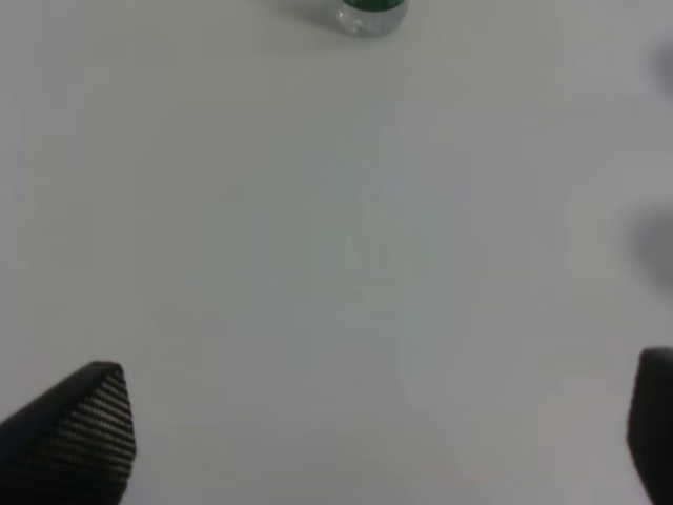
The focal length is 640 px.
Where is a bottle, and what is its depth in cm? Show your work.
Position in the image: (363, 18)
Endpoints: (339, 18), (403, 18)
Apparent size = 403 − 339 = 64 px
Actual size ≈ 4.8 cm
Depth = focal length × actual size / apparent size = 640 × 4.8 / 64 = 48.0 cm
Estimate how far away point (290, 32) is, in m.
0.482
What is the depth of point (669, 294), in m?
0.348
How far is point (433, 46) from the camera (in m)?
0.473
